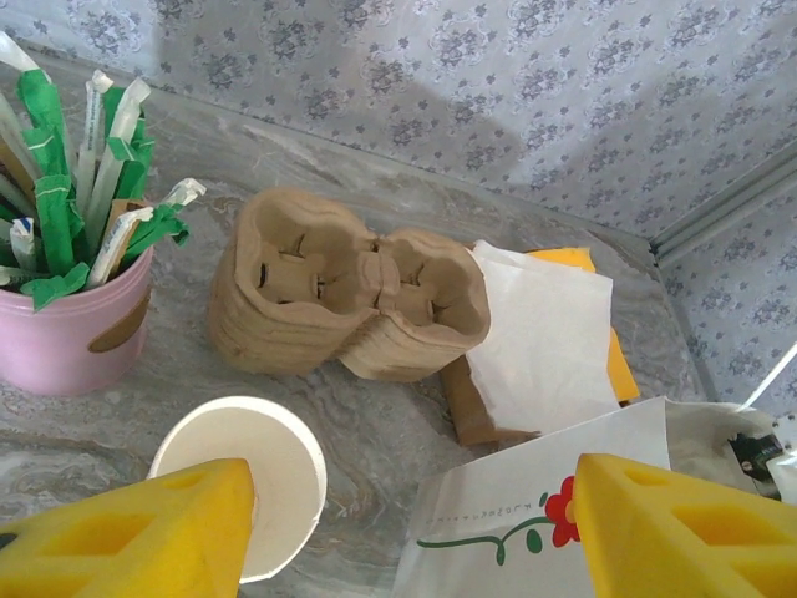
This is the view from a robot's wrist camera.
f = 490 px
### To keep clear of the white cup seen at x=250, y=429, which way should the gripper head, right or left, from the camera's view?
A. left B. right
B. right

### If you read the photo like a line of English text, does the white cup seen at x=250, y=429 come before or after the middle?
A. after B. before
B. before

